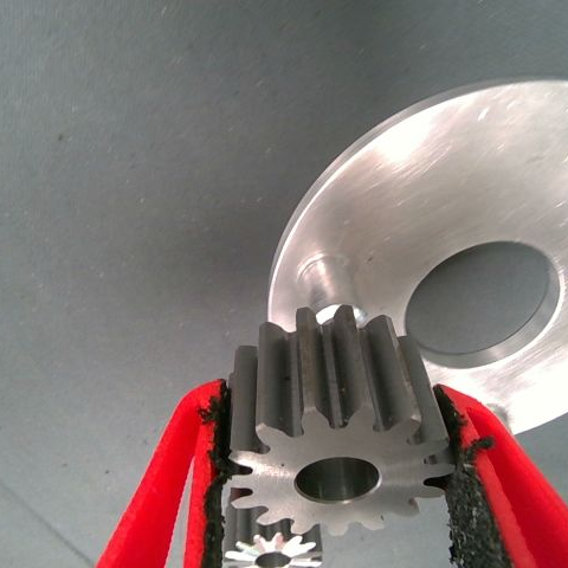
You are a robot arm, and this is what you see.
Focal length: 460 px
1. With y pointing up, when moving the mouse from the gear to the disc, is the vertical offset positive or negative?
positive
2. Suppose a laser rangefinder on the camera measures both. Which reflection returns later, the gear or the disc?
the disc
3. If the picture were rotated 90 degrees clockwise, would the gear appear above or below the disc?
above
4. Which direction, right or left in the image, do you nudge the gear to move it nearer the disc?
right
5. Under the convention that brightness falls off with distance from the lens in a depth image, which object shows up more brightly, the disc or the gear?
the gear
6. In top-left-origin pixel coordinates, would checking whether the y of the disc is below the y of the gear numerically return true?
yes
